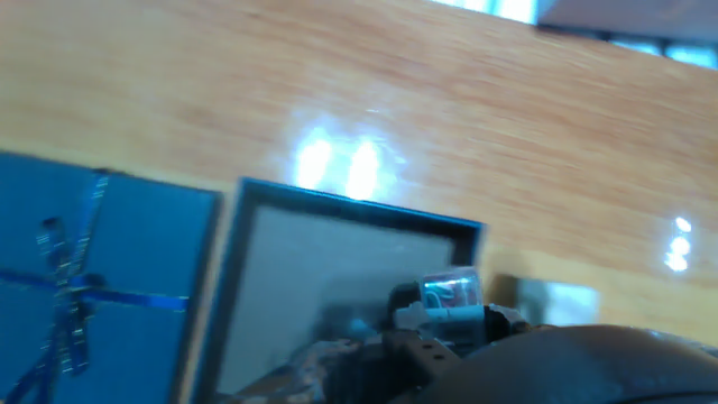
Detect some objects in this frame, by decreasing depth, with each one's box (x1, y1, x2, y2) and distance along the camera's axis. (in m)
- open gift box: [194, 180, 485, 403], 0.358 m
- open gift box: [0, 154, 219, 404], 0.322 m

